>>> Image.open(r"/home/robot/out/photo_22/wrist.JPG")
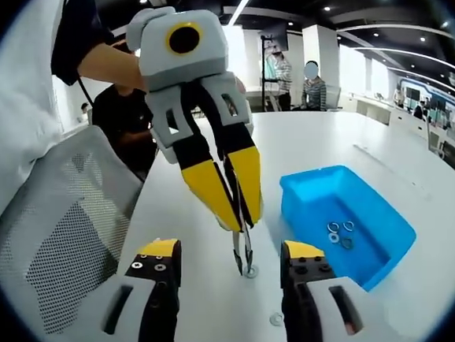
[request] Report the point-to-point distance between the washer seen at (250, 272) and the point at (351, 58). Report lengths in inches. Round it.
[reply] 229 in
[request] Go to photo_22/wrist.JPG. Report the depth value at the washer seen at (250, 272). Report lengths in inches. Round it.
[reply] 6 in
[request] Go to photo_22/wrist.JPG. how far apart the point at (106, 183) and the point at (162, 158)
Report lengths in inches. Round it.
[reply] 7 in
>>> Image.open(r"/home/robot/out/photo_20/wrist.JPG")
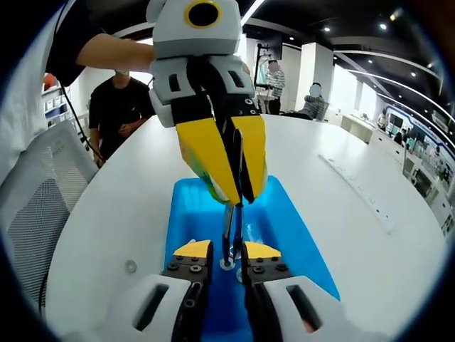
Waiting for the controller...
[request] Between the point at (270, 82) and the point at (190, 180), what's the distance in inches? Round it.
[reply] 83 in
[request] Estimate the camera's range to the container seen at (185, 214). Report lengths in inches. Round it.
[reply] 7 in
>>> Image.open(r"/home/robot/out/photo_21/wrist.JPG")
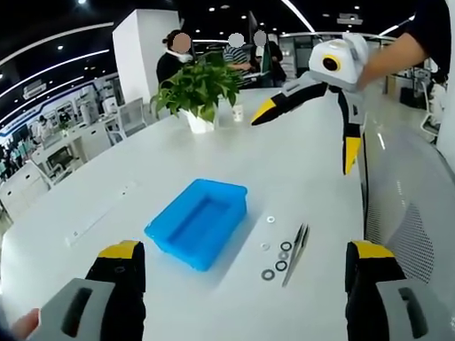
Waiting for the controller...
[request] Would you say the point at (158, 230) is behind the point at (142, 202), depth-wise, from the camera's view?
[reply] nope
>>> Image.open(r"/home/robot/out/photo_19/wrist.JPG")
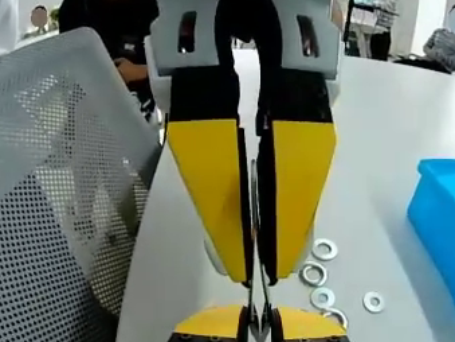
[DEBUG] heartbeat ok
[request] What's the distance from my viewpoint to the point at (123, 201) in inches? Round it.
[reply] 10 in
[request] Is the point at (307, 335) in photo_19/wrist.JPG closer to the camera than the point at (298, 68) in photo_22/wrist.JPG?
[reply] yep
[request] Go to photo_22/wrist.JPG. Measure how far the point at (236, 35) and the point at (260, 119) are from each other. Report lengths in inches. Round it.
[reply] 160 in
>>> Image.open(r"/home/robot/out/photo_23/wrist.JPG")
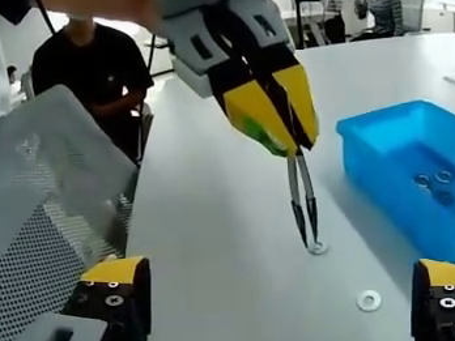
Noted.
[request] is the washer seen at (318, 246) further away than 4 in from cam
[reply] yep
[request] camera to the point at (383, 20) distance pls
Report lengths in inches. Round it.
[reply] 71 in
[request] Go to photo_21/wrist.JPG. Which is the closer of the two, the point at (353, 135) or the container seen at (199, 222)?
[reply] the point at (353, 135)
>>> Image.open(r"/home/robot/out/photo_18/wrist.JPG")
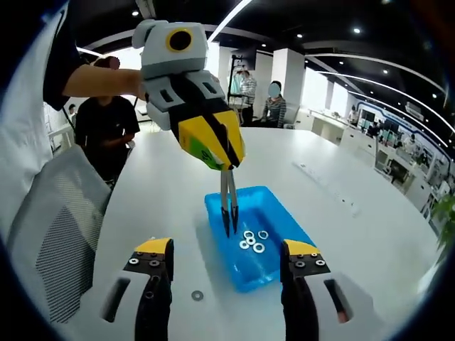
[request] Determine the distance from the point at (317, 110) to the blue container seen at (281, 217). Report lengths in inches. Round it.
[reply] 217 in
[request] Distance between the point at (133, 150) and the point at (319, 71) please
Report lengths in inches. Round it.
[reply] 236 in
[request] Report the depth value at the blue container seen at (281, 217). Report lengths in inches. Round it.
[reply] 9 in
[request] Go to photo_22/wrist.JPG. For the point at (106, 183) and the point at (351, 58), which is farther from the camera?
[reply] the point at (351, 58)
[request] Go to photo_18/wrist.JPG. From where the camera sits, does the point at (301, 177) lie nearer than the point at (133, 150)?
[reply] yep
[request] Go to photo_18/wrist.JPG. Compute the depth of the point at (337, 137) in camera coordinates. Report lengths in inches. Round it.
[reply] 101 in
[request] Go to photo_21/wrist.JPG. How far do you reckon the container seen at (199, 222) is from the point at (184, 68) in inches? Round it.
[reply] 26 in
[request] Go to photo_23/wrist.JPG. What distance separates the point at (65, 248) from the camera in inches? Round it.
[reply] 9 in
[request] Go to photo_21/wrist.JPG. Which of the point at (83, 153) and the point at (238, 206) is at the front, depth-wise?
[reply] the point at (238, 206)
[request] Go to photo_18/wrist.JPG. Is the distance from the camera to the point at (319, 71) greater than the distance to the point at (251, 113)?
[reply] yep
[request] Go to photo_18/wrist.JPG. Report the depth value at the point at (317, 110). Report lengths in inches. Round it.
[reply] 167 in
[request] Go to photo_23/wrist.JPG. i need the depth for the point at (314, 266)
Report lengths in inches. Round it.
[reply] 7 in
